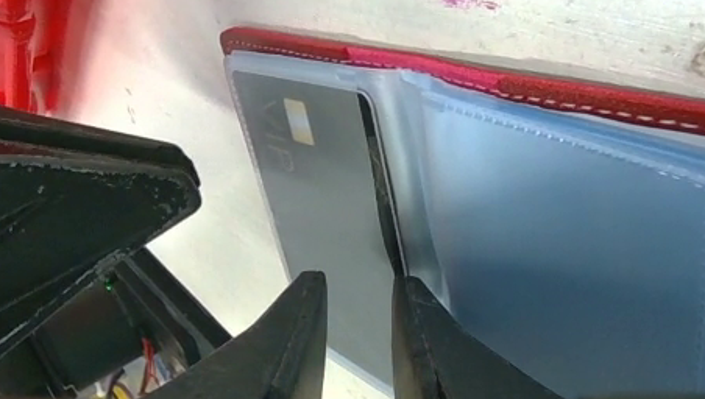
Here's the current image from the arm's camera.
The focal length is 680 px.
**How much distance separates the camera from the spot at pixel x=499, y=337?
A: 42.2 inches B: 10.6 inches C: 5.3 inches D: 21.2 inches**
C: 5.3 inches

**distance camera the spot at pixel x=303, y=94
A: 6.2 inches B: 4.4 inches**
A: 6.2 inches

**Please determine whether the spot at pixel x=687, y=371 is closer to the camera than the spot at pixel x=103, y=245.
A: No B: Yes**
B: Yes

